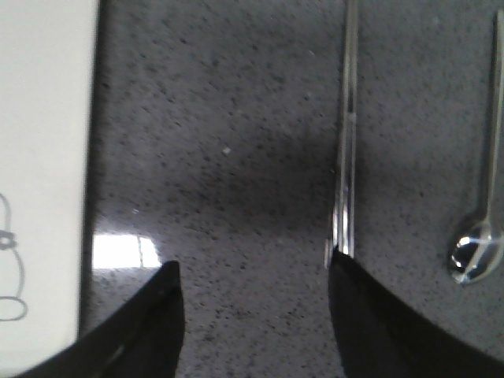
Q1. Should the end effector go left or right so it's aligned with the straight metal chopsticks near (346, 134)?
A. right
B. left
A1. A. right

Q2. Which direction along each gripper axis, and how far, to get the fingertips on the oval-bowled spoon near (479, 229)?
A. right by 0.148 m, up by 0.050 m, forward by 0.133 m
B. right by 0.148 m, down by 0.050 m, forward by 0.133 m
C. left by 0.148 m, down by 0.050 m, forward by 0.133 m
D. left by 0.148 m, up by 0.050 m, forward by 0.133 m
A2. B. right by 0.148 m, down by 0.050 m, forward by 0.133 m

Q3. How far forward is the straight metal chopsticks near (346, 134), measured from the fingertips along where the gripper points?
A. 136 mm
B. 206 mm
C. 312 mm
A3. A. 136 mm

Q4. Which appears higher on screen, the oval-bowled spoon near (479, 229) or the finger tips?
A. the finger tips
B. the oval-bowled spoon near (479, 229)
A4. B. the oval-bowled spoon near (479, 229)

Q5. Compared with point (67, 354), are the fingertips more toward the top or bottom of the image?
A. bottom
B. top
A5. B. top

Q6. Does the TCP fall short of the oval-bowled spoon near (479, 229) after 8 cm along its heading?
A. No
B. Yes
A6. B. Yes

